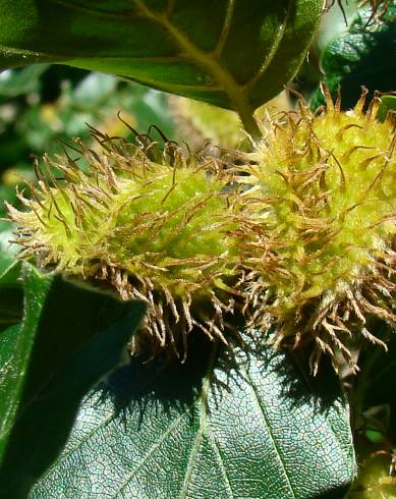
Report the depth value at the spiny green husk at 321,227. (in cm) Number only.
Answer: 11.1
Compute the norm of the vector from the spiny green husk at 321,227 to the surface at 101,370. (in cm) Number only.
Answer: 2.7
which is deeper the surface at 101,370 or the surface at 284,25
Answer: surface at 284,25
What's the depth of the surface at 47,244 in this frame, in cm? Number only.
Answer: 11.3
Based on this photo, what's the distance between the surface at 284,25 and the surface at 314,229, in cm? Number only.
Answer: 2.2
The surface at 314,229 — depth, in cm? Number only.
Answer: 11.1
